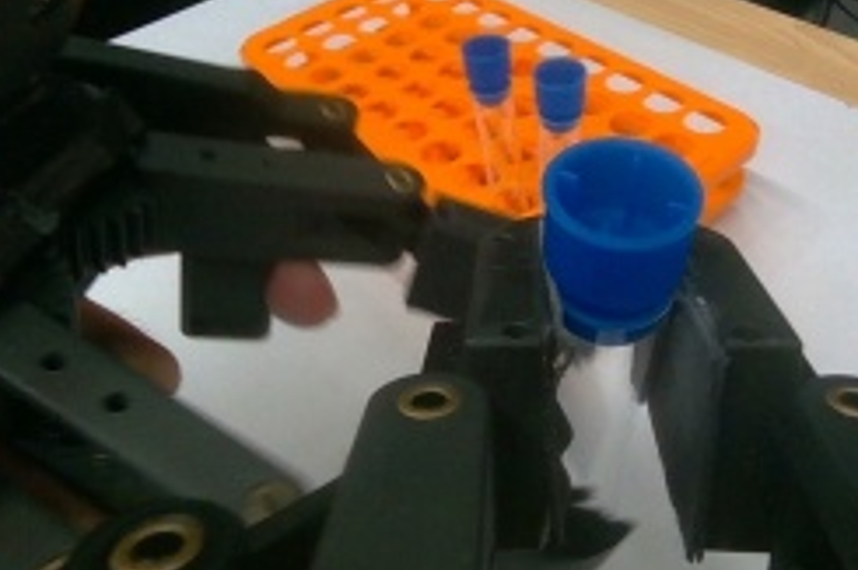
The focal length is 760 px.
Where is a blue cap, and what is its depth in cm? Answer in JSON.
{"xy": [625, 197], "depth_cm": 7.1}
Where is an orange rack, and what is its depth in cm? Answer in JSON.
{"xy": [369, 47], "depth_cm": 38.4}
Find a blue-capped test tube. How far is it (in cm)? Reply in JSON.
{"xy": [485, 47], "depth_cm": 24.9}
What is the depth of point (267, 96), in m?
0.155
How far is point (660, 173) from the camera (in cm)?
7.0
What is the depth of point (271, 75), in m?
0.375
